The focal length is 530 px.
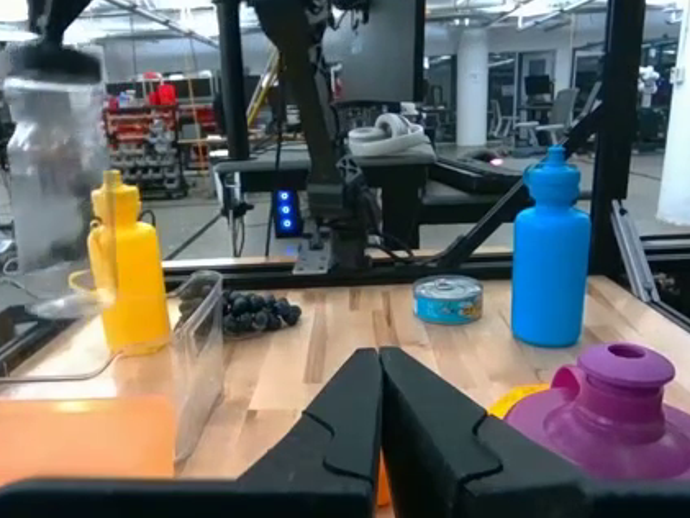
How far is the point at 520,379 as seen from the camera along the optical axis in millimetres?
491

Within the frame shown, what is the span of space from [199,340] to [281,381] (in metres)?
0.122

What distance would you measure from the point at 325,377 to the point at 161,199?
5.300 meters

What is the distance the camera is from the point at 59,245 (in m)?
0.408

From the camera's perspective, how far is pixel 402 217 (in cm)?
108.5

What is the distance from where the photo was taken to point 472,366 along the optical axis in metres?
0.520

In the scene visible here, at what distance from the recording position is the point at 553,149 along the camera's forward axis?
530 millimetres

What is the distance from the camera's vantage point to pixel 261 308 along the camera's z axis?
2.045ft

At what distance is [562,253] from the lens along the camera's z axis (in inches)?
20.49

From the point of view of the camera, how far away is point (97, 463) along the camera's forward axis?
368 millimetres

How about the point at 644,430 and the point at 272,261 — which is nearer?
the point at 644,430

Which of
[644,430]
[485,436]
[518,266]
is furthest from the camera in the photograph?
[518,266]

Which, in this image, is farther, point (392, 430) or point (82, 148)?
point (82, 148)

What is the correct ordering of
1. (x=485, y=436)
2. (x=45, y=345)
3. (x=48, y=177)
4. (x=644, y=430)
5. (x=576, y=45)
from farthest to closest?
(x=576, y=45)
(x=45, y=345)
(x=48, y=177)
(x=644, y=430)
(x=485, y=436)

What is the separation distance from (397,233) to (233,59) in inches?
19.52

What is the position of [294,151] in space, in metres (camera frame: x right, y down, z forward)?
(-0.114, -0.238, 1.187)

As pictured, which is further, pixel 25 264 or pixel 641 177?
pixel 641 177

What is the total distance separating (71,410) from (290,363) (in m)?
0.228

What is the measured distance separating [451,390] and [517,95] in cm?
518.5

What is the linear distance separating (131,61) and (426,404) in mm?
5686

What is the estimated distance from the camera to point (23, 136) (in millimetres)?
386

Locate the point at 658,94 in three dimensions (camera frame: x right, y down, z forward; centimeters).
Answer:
(292.6, -153.9, 505.4)

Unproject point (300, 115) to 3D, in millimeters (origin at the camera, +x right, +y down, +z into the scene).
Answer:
(-57, -182, 681)
